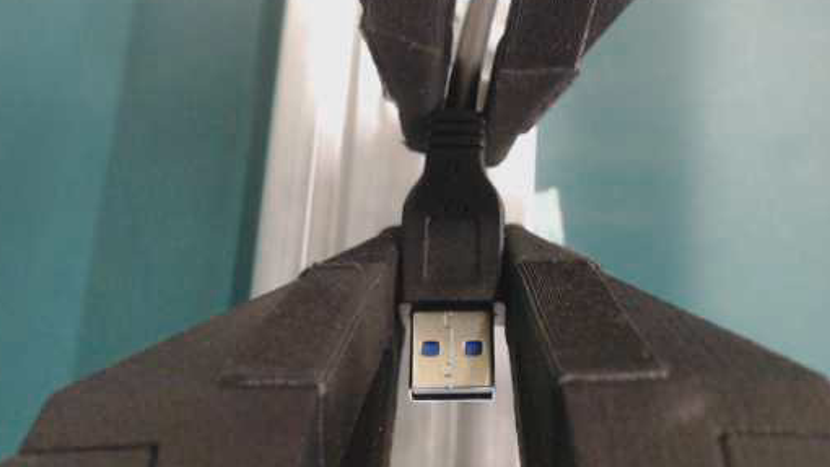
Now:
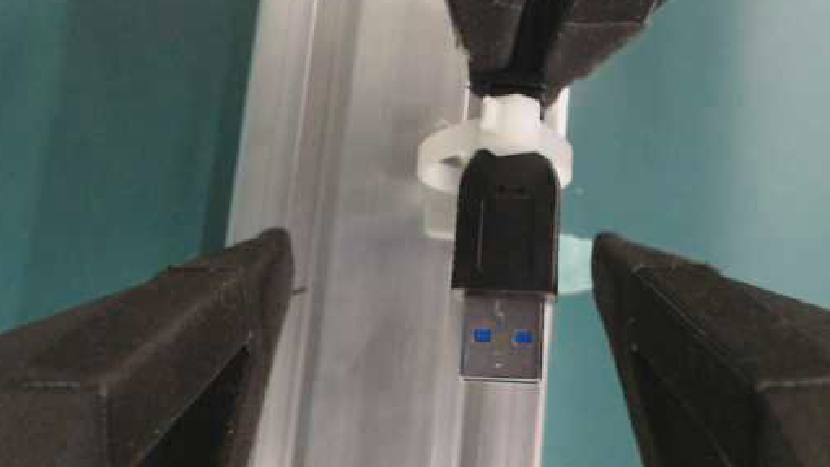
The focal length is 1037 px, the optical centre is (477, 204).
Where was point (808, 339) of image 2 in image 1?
on the gripper
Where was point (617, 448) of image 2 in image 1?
out of view
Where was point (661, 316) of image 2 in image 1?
on the gripper
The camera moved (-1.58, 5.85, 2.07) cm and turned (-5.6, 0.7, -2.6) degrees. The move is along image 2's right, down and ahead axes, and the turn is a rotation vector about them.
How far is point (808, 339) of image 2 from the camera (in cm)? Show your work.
Same point in image 1: it moves with the camera, so can't triangulate
Depth by eye: about 9.5 cm
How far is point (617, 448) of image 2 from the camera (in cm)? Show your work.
Same point in image 1: out of view, so can't triangulate
Depth by eye: about 20.7 cm
